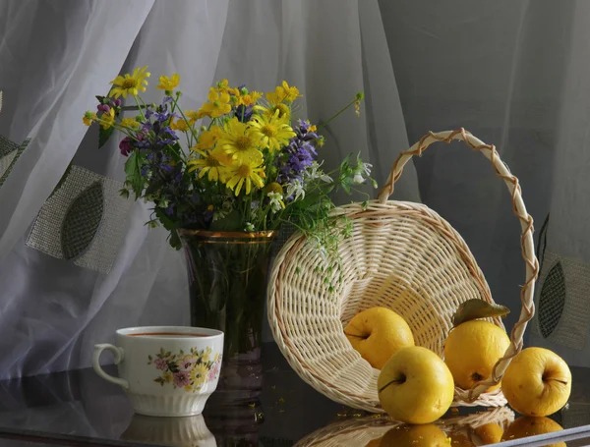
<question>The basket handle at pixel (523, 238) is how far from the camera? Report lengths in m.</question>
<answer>Somewhere near 1.27 m.</answer>
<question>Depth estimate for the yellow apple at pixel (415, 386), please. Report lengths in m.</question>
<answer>The camera is 1.19 m from the yellow apple at pixel (415, 386).</answer>
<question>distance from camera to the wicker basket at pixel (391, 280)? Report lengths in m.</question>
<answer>Looks like 1.42 m.</answer>
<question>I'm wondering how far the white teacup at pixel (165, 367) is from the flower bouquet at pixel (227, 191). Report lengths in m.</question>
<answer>Approximately 0.21 m.</answer>
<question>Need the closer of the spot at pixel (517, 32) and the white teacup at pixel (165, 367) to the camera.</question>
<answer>The white teacup at pixel (165, 367).</answer>
